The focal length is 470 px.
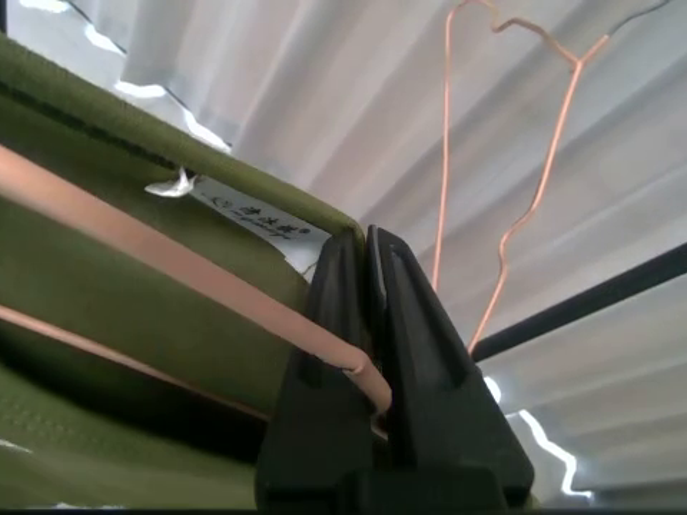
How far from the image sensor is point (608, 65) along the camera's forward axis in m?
0.89

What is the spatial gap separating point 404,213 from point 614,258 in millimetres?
521

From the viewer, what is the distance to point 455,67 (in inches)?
40.60

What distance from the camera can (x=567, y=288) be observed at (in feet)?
4.03

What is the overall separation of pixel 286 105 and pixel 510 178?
0.62 metres

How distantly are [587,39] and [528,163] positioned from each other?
0.856 feet

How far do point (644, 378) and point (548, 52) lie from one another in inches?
35.75

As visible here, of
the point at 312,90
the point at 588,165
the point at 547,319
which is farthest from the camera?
the point at 312,90

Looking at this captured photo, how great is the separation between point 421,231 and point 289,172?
1.476 ft

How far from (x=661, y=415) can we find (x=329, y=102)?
4.171 ft

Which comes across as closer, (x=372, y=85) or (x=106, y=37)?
(x=372, y=85)

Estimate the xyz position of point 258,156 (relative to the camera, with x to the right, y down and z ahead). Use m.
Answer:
(-0.262, -0.309, 1.417)

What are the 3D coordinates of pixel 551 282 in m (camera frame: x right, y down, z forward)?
(0.547, 0.066, 1.245)

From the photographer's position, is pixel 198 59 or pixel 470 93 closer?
pixel 470 93

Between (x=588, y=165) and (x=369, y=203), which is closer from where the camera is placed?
(x=588, y=165)

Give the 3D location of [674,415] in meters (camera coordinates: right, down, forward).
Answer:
(0.917, 0.439, 1.313)

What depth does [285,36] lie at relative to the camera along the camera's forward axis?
3.815 ft

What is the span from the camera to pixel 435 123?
111.4 cm

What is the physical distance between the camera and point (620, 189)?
102.3 cm

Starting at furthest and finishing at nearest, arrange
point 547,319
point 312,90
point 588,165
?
1. point 312,90
2. point 588,165
3. point 547,319

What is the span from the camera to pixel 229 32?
1233 millimetres

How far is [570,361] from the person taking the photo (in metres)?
1.35

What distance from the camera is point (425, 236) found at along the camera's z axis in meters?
1.27
